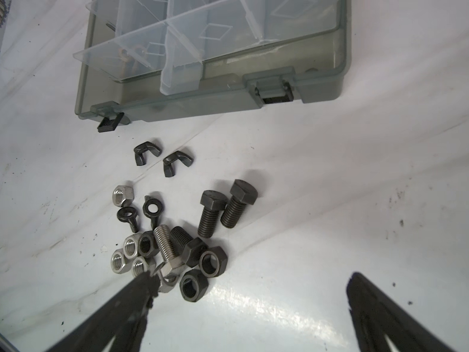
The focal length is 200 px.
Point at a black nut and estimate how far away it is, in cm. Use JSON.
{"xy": [194, 281], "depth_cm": 18.8}
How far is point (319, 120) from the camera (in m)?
0.17
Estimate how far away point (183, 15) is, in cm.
17.1
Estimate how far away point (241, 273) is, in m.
0.19
